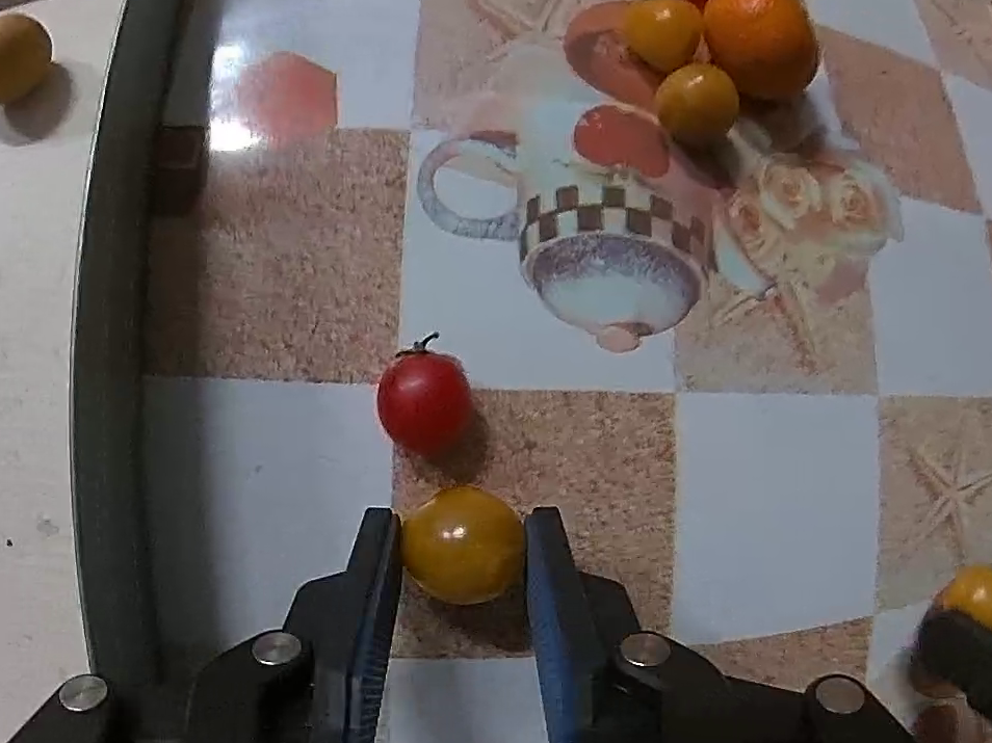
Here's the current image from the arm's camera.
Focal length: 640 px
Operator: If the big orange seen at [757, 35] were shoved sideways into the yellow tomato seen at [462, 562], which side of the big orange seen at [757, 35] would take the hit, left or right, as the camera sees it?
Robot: left
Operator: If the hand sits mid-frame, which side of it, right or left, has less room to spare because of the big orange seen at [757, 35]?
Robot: right
